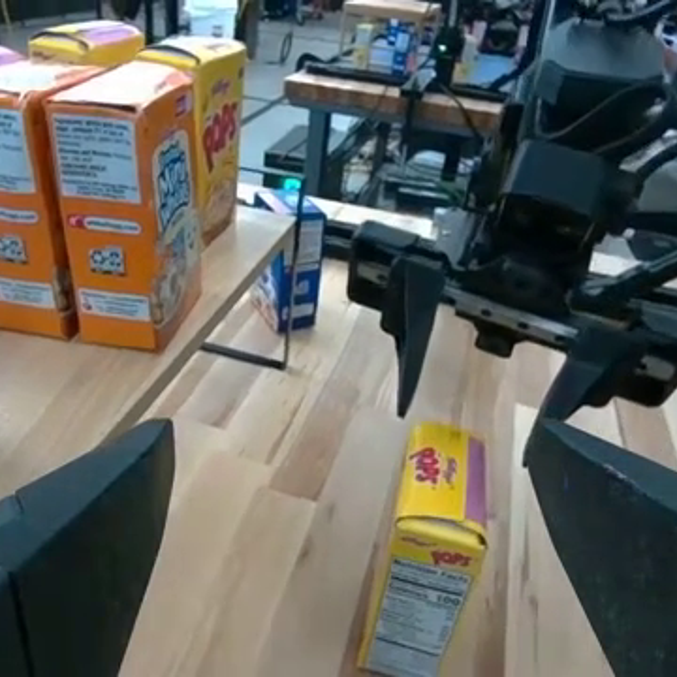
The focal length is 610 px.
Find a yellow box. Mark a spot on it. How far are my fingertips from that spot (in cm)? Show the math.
Where the fingertips would meet: at (361, 450), depth ≈ 11.0 cm
Yellow box: at (427, 572), depth ≈ 27.6 cm
Forward = object depth − fingertip depth = 27.6 − 11.0 = 16.6 cm
Right of the fingertips ≈ 4.6 cm
Down from the fingertips ≈ 8.5 cm
Straight-line distance = √(forward² + right² + down²) = √(16.6² + 4.6² + 8.5²) = 19.2 cm
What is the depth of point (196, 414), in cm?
49.9
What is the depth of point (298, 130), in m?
2.59
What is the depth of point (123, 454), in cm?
8.8
